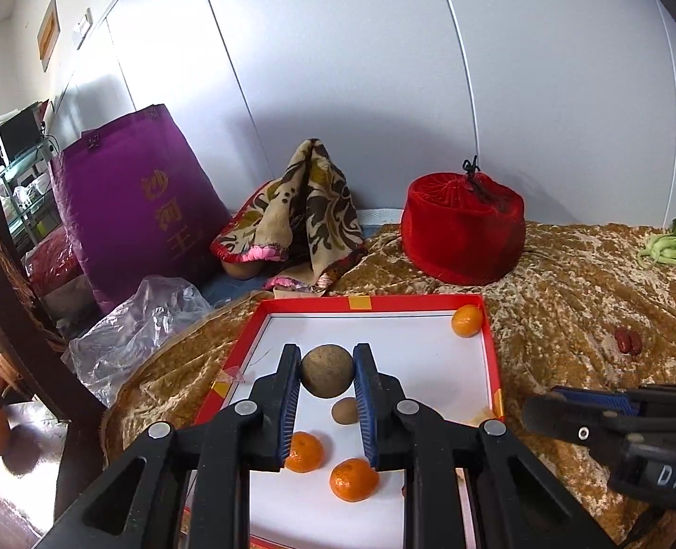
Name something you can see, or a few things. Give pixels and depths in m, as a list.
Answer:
- plastic bag (142, 325): 0.331 m
- small brown ball (344, 411): 0.219 m
- patterned cloth (306, 203): 0.370 m
- round brown fruit (328, 371): 0.106 m
- red-rimmed white tray (487, 345): 0.245 m
- red velvet pouch (461, 231): 0.301 m

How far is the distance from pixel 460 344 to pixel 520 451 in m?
0.23

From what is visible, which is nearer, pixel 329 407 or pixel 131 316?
pixel 329 407

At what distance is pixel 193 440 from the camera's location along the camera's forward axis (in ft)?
0.21

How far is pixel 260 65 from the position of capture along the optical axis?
15.64 inches

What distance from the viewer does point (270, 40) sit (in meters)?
0.36

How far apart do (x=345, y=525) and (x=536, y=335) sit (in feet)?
0.82

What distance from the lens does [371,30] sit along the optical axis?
30.6 cm

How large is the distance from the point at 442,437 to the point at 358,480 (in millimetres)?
141

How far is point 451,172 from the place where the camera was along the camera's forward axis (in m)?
0.41

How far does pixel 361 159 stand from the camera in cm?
45.9

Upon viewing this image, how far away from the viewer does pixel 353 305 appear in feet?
1.07

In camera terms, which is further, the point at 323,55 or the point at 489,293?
the point at 323,55

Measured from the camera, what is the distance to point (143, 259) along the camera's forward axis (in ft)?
1.13

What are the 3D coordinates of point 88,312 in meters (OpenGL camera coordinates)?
(-0.513, -0.077, -0.429)

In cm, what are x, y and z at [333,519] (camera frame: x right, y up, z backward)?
(-0.1, -18.4, -16.0)

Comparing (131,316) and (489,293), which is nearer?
(489,293)

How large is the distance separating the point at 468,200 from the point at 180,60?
0.62 metres
